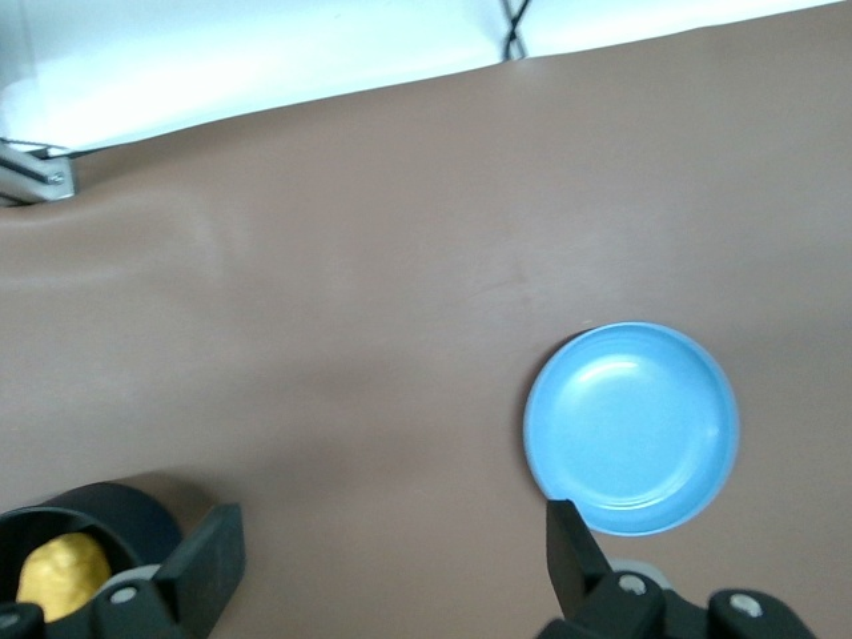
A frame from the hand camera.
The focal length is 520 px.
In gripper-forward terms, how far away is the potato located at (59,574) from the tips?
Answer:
25.5 cm
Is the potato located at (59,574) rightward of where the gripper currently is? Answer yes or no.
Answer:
no
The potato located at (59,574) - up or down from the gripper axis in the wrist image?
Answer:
down
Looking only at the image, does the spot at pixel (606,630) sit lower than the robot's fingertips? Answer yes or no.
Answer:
yes
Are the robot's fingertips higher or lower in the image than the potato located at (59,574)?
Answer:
higher
